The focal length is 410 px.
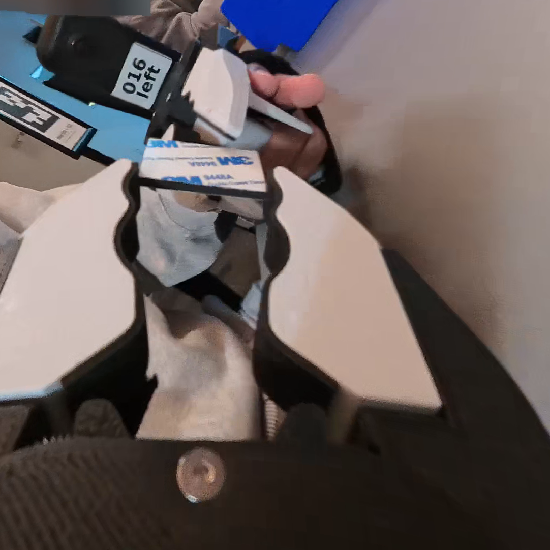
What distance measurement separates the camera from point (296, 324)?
8.0 cm

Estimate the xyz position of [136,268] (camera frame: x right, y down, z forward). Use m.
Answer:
(-0.165, -0.009, 0.467)

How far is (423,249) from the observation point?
0.676 feet

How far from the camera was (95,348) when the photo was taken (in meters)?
0.069

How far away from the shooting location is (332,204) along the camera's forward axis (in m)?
0.112

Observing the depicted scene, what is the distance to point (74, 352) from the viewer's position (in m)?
0.068

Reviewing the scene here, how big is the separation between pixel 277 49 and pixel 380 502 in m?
0.487

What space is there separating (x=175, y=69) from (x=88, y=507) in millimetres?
249

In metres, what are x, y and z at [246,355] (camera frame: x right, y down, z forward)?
(-0.033, 0.073, 0.424)

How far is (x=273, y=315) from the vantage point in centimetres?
8.1

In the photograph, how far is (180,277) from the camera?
1.541 feet

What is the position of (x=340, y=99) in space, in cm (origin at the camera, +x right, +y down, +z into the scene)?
(5.1, -14.0, 31.7)

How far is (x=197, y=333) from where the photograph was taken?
43.6cm

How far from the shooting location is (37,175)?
145.90 inches
